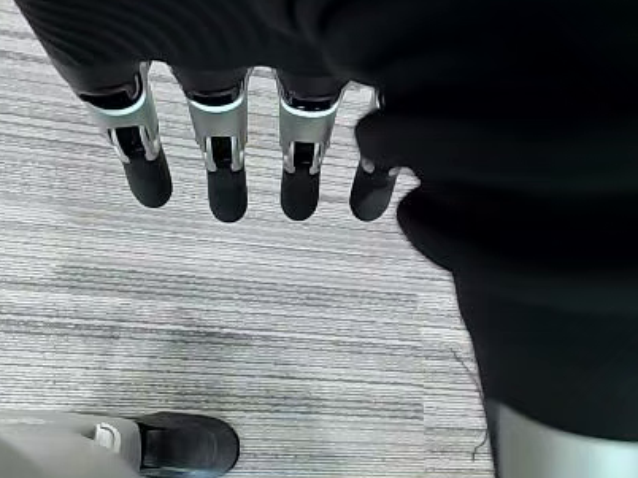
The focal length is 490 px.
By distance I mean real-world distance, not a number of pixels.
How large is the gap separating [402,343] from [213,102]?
19.40 inches

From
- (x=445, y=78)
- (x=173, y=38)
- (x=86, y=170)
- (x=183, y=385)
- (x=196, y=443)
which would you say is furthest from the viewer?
(x=86, y=170)

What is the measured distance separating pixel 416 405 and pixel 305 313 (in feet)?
0.548

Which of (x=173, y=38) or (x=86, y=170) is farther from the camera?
(x=86, y=170)

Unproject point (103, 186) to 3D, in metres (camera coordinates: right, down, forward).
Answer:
(-0.246, -0.060, 0.557)

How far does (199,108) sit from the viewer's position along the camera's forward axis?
0.498 feet

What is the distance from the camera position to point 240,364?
21.02 inches

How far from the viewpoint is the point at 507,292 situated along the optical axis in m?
0.063

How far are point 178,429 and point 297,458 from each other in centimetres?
14.0

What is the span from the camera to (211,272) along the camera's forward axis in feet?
1.836

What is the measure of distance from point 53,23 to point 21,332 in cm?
49.9

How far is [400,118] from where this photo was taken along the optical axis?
0.066m

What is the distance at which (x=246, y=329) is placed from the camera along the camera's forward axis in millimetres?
549

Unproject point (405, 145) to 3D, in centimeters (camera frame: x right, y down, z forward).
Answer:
(1.1, -1.1, 6.7)

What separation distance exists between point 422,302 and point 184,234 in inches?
11.69

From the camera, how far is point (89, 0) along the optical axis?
7.7 centimetres

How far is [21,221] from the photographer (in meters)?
0.519

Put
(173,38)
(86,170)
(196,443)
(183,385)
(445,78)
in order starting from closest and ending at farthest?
(445,78), (173,38), (196,443), (183,385), (86,170)

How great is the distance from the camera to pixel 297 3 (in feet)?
0.215

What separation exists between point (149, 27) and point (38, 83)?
23.43 inches

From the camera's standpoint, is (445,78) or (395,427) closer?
(445,78)

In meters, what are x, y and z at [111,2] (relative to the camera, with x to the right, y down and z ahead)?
(-0.031, -0.035, 0.077)
